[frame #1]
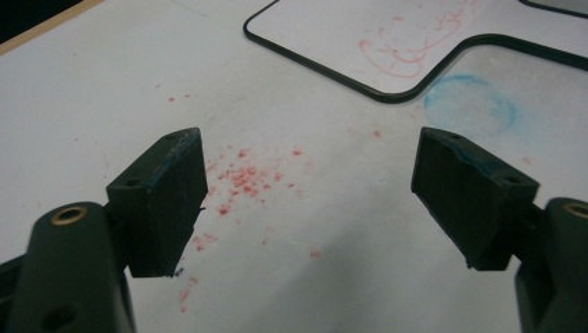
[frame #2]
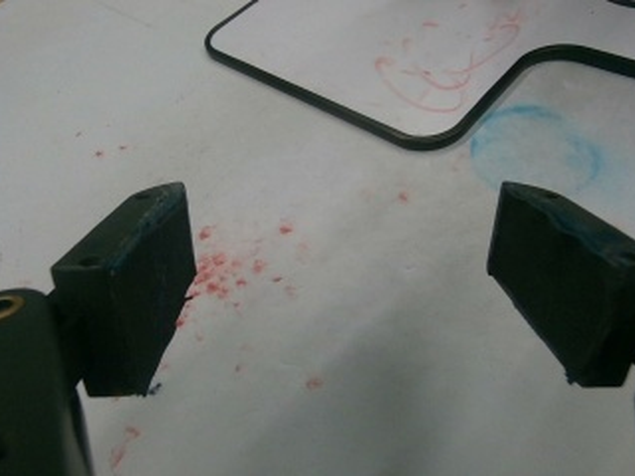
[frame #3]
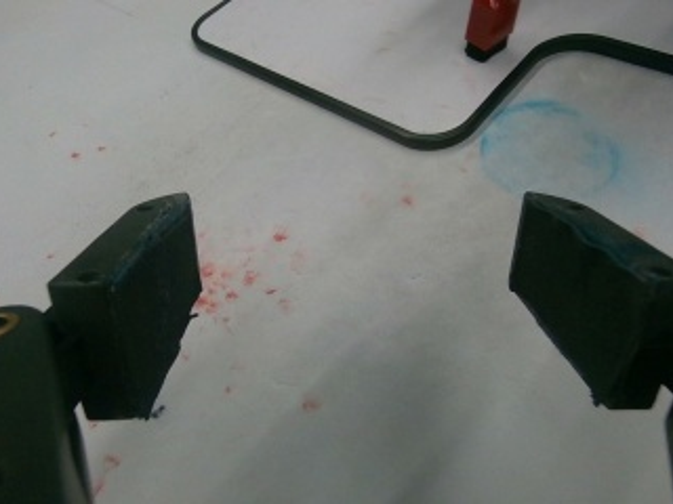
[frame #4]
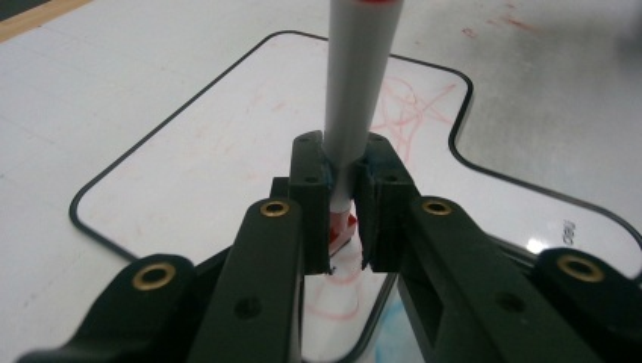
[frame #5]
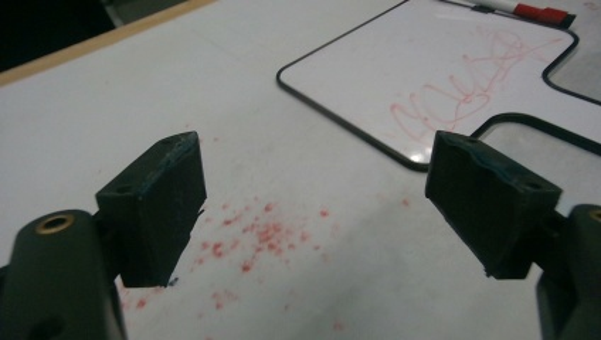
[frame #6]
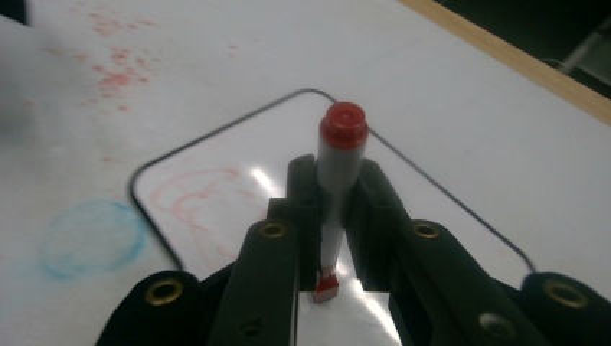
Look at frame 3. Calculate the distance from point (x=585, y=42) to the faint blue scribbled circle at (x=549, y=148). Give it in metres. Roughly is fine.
0.06 metres
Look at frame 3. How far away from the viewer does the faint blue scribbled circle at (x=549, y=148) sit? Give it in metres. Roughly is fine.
0.16 metres
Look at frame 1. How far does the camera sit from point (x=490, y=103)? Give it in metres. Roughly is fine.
0.16 metres
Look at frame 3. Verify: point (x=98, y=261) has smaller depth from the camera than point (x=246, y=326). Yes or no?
Yes
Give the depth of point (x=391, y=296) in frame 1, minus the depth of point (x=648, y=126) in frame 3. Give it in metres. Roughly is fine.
-0.04 metres
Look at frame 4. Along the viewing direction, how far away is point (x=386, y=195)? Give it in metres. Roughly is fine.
0.08 metres
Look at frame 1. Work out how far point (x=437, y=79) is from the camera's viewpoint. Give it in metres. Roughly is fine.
0.18 metres
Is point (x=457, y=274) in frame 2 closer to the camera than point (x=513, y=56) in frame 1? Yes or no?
Yes
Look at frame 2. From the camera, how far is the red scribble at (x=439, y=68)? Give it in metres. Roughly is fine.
0.19 metres
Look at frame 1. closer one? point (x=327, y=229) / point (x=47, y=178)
Point (x=327, y=229)
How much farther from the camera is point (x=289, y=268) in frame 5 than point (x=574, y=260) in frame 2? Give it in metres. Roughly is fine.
0.07 metres
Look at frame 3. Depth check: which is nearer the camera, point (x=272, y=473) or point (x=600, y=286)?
Point (x=600, y=286)
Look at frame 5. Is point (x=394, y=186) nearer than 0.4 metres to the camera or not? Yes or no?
Yes
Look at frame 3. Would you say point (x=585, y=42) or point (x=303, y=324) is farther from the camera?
Point (x=585, y=42)
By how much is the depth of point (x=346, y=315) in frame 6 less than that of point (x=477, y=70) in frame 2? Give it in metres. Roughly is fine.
0.03 metres
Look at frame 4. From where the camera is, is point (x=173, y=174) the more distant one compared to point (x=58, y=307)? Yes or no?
Yes
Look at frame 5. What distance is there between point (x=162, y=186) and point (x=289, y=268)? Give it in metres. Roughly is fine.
0.09 metres
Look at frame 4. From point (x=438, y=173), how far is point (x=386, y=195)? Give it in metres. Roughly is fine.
0.10 metres
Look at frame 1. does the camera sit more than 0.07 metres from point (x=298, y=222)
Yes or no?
Yes
